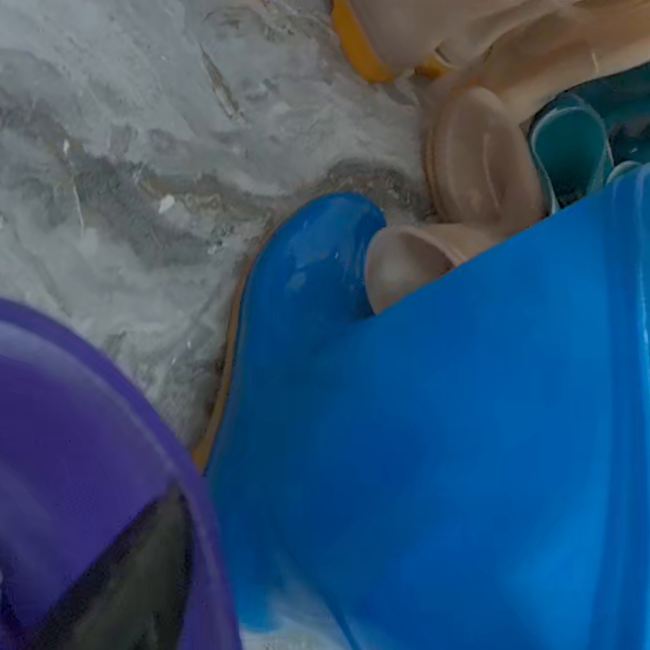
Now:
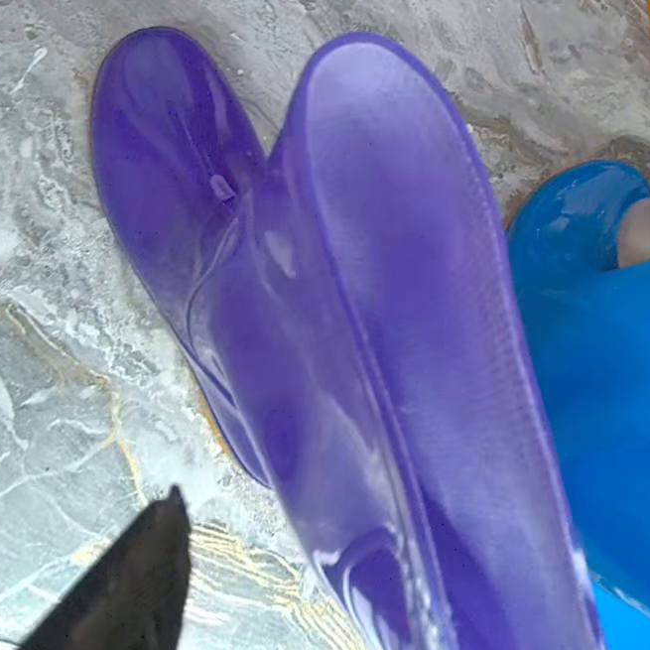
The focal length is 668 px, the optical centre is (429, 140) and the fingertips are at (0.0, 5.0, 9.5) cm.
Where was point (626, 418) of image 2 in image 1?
[434, 475]
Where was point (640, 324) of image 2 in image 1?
[413, 365]
